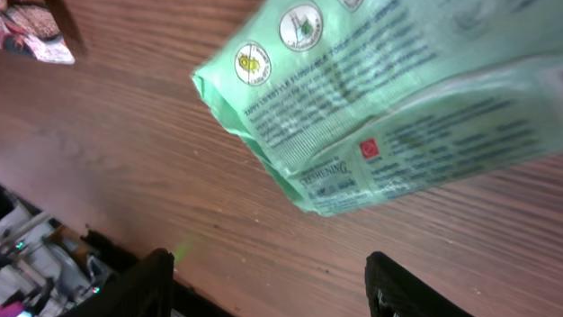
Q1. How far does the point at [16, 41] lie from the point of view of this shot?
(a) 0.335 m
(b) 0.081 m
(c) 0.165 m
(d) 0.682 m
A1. (c)

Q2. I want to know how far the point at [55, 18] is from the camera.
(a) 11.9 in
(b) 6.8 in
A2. (b)

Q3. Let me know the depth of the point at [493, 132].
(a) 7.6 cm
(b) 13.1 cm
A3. (a)

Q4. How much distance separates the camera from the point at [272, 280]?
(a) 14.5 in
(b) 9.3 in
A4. (b)

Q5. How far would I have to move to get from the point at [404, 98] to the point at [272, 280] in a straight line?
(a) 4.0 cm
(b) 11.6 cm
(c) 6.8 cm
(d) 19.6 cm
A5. (d)

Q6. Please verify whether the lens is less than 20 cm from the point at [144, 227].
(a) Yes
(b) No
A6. (b)

